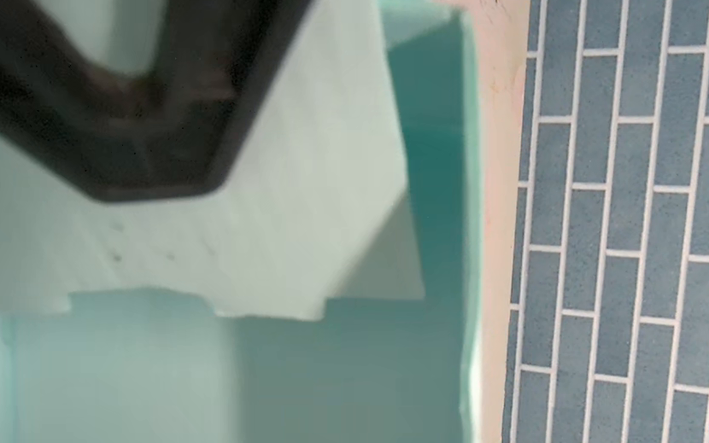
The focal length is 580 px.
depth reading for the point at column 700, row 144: 0.542m
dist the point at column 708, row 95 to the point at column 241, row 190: 0.593m
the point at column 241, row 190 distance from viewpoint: 0.086m
